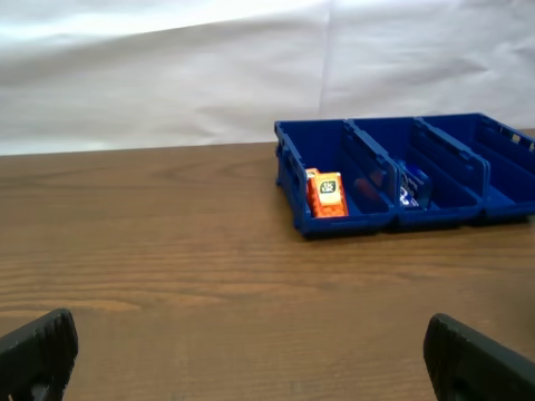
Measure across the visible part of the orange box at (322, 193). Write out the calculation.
True size ≈ 4.0 cm
Edges: (308, 194), (343, 192)
Size in pixels = √((343 - 308)² + (194 - 192)²) = 35 px
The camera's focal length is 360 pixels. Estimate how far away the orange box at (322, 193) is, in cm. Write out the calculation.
Depth = focal length × true size / size in pixels = 360 × 4.0 / 35 = 41.1 cm
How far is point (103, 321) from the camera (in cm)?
30.5
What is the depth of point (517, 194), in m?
0.441
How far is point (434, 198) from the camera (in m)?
0.452
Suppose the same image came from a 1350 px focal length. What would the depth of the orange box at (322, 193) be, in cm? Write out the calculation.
Depth = focal length × true size / size in pixels = 1350 × 4.0 / 35 = 154.3 cm
